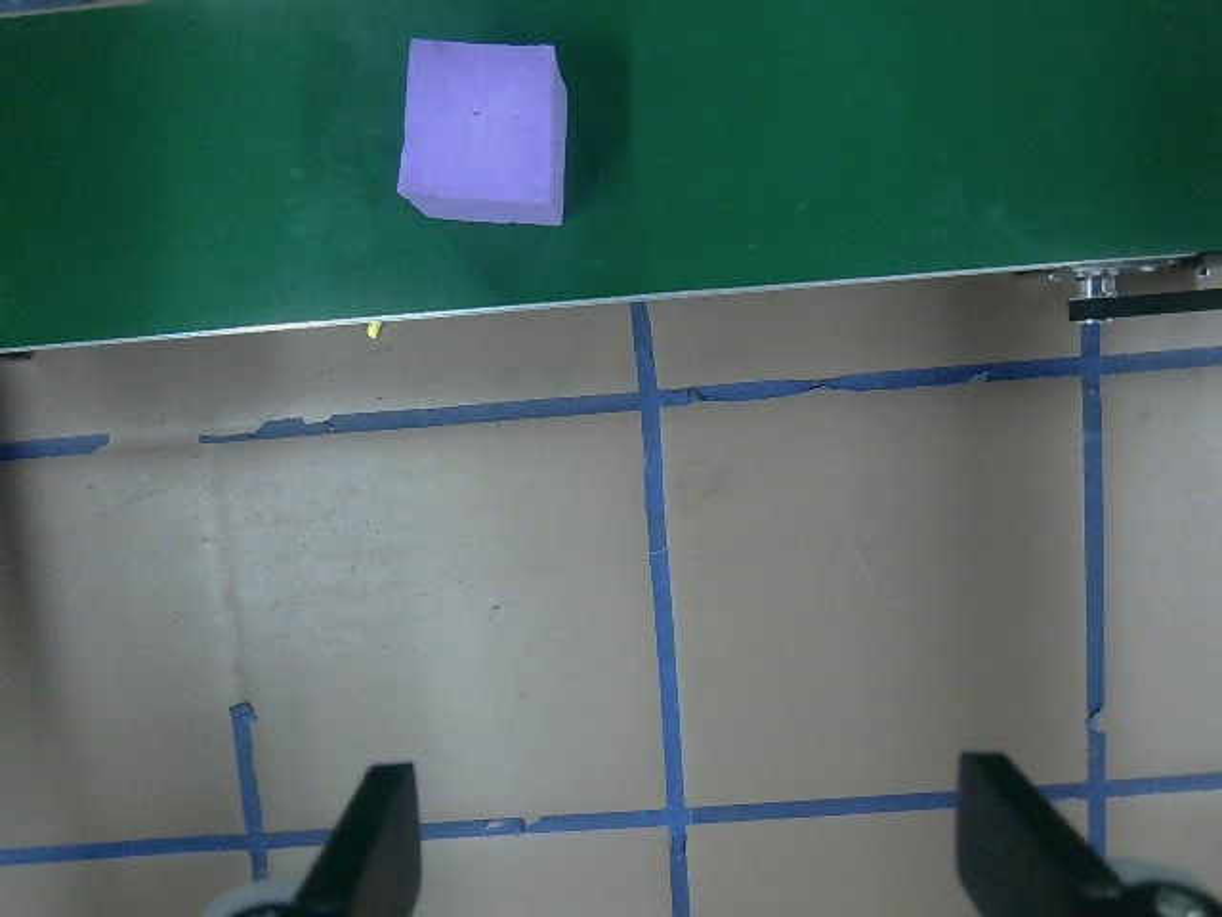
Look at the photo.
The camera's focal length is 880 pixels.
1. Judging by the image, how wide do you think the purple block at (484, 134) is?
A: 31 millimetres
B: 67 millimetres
B
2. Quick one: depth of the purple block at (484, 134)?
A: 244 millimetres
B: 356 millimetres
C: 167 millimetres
B
